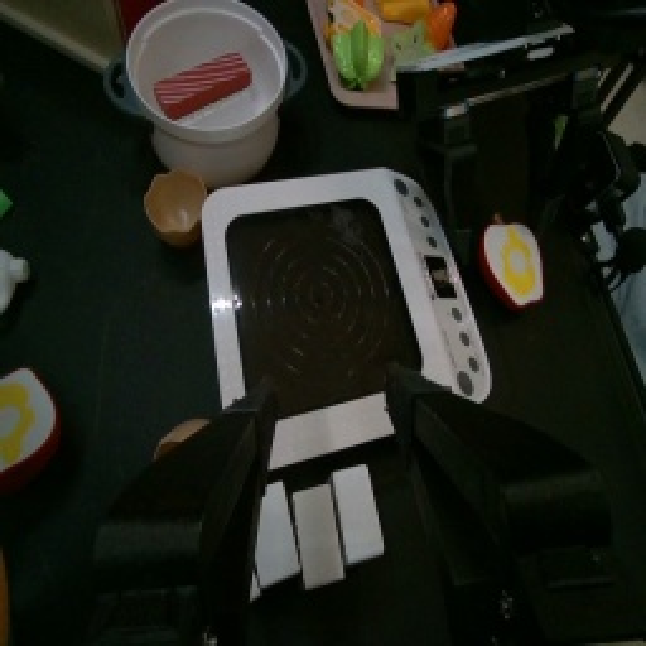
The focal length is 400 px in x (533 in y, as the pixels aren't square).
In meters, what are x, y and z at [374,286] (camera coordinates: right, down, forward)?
(0.039, -0.023, 0.308)

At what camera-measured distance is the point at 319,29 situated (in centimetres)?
44.3

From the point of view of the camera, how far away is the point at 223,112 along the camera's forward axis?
0.366m

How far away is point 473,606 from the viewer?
0.099 metres

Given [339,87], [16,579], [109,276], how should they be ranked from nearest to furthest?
1. [16,579]
2. [109,276]
3. [339,87]

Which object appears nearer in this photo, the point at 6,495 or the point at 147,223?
the point at 6,495

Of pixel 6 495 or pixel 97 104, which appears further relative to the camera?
pixel 97 104

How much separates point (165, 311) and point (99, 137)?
148mm

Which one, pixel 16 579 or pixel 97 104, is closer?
pixel 16 579

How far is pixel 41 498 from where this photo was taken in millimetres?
241

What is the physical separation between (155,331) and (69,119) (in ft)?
0.596

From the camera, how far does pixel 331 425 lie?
0.870 feet

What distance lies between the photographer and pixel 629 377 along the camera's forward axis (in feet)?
1.133

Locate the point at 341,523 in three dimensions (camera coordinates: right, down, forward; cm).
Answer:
(1.0, 8.8, 23.4)

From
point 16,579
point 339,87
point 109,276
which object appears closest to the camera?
point 16,579

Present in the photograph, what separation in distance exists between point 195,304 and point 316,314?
9.3 cm

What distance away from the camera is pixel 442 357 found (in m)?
0.292

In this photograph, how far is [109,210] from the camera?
1.046 feet

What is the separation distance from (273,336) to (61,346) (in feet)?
0.488

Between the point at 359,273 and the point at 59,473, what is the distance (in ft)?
0.748

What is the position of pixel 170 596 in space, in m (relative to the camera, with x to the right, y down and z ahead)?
(-0.027, 0.036, 0.069)

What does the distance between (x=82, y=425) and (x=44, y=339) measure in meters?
0.058

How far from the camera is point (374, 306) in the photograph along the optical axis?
0.990ft
